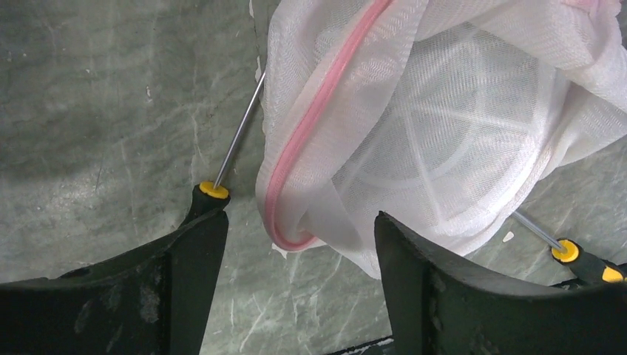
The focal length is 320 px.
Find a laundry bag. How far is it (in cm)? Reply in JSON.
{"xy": [436, 97], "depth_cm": 17.5}
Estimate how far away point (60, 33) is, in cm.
12.1
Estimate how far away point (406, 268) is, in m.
0.10
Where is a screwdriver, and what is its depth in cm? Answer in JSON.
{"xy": [593, 269], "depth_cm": 25.6}
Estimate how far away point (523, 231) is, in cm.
24.5
